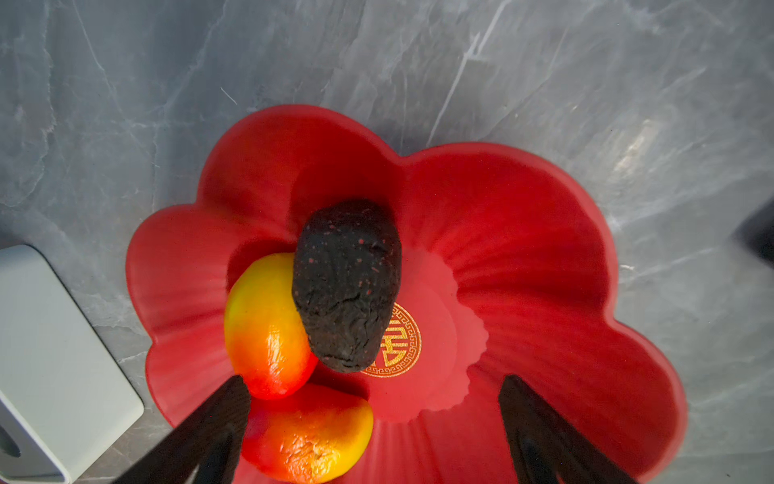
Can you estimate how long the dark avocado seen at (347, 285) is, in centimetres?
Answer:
Roughly 7.8 centimetres at its longest.
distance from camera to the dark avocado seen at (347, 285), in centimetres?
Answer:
The dark avocado seen at (347, 285) sits about 10.5 centimetres away.
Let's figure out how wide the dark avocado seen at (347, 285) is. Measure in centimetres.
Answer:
Around 4.5 centimetres across.
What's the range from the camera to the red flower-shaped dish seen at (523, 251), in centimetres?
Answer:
Maybe 11.1 centimetres.
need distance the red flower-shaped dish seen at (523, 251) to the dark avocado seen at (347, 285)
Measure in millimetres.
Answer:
Roughly 73 millimetres.
